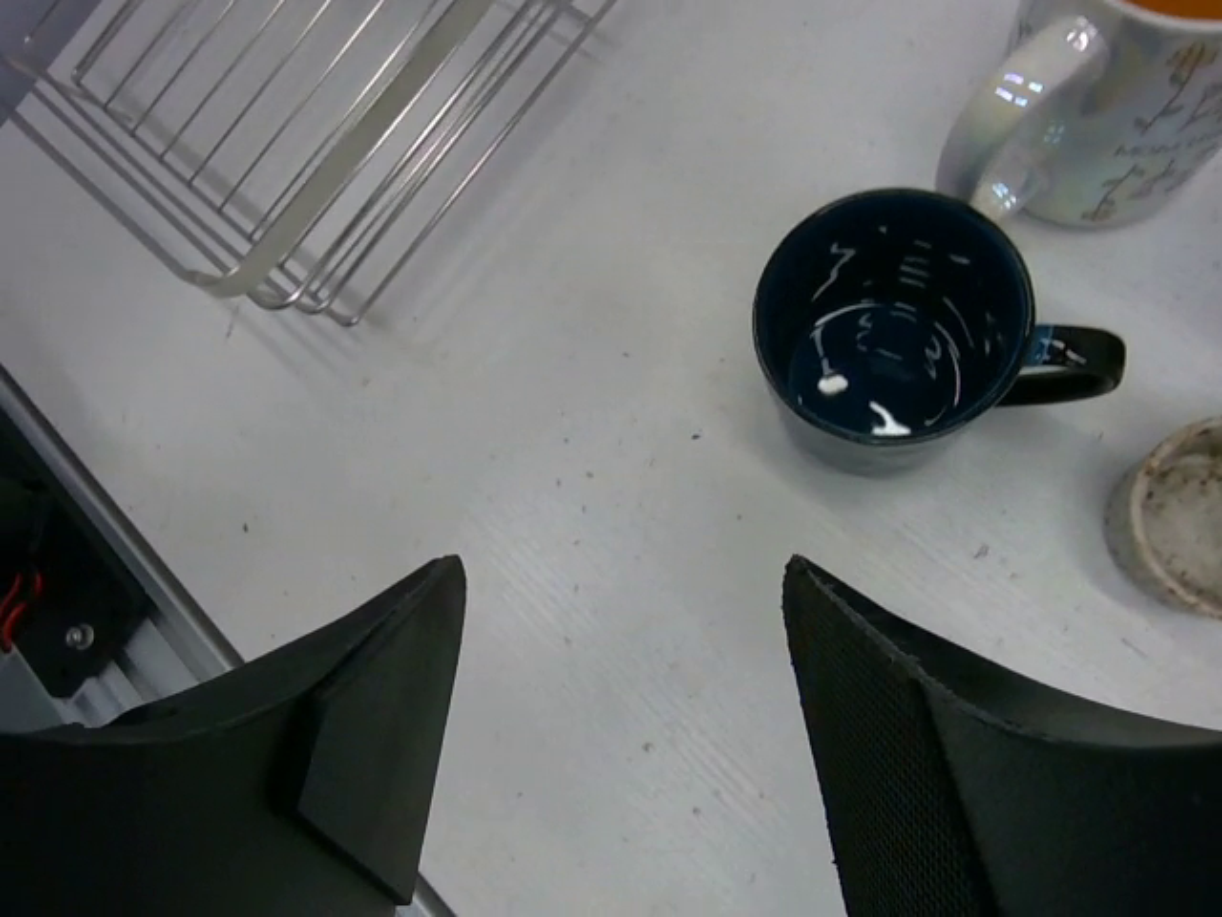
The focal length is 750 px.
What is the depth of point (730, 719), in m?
0.315
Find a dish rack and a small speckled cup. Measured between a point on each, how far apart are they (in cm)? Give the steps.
Dish rack: pixel (281, 144), depth: about 43.3 cm
Small speckled cup: pixel (1165, 507), depth: about 28.5 cm
Offset in the image plane: about 45.5 cm
Depth offset = 43.3 - 28.5 = 14.8 cm
Straight-line distance = sqrt(offset in the image plane^2 + depth offset^2) = sqrt(45.5^2 + 14.8^2) = 47.8 cm
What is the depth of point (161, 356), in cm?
42.8
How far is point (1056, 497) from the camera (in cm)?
30.0
